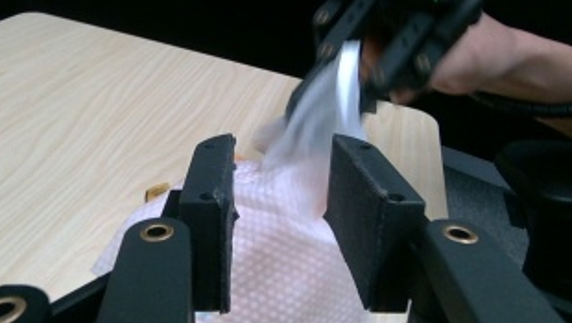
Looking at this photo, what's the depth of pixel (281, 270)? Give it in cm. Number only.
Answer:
18.1
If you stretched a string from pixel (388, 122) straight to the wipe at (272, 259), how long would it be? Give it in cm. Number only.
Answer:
32.8
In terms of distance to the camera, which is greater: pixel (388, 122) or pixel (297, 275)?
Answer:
pixel (388, 122)
